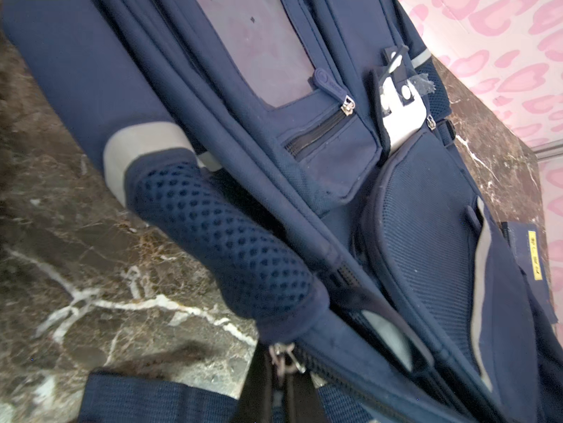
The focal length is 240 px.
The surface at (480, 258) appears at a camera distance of 0.187 m.
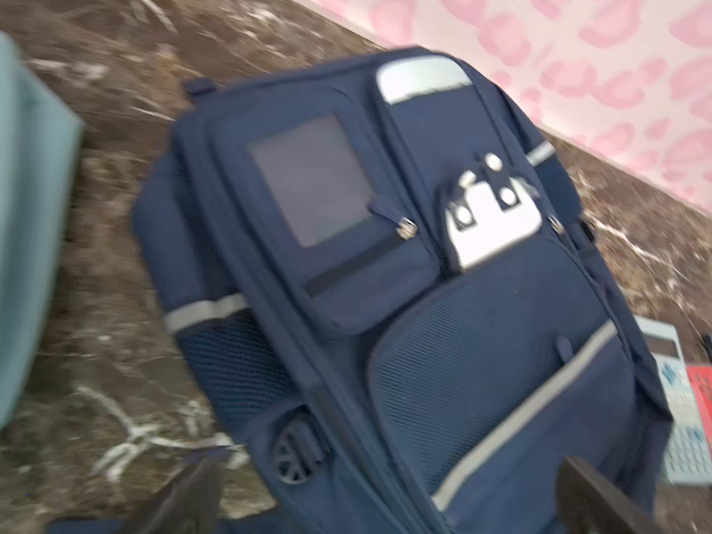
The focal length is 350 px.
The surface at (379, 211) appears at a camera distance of 0.266 m.
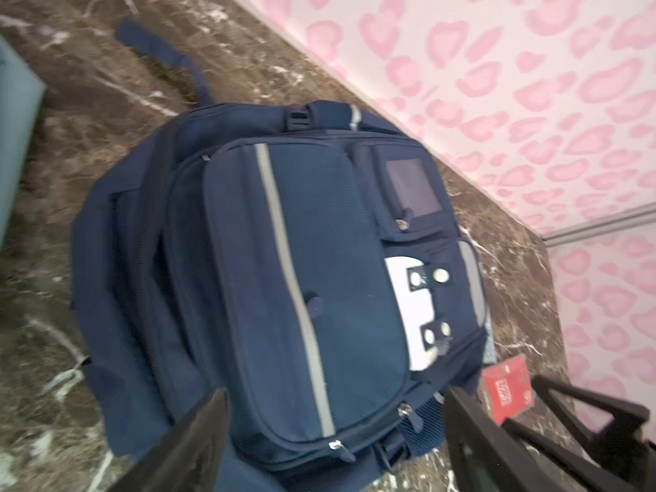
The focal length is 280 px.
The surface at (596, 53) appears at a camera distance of 0.387 m.
